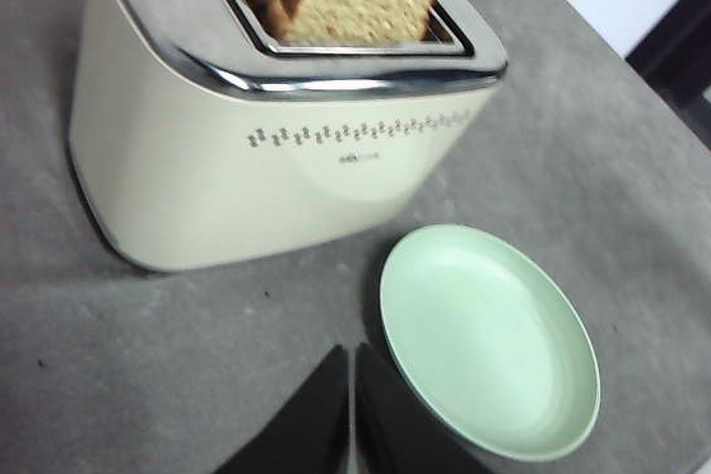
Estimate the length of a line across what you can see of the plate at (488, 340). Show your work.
True size ≈ 20.3 cm
Edges: (395, 248), (585, 438)
Size in pixels = √((585 − 395)² + (438 − 248)²) = 269 px
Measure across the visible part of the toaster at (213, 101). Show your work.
True size ≈ 24.7 cm
Edges: (77, 68), (441, 156)
Size in pixels = √((441 − 77)² + (156 − 68)²) = 374 px
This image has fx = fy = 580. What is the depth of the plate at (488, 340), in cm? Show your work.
Depth = focal length × true size / size in pixels = 580 × 20.3 / 269 = 43.8 cm
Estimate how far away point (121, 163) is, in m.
0.325
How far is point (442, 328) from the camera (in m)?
0.467
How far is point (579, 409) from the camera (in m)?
0.474
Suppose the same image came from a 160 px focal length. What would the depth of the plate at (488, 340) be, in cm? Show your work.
Depth = focal length × true size / size in pixels = 160 × 20.3 / 269 = 12.1 cm
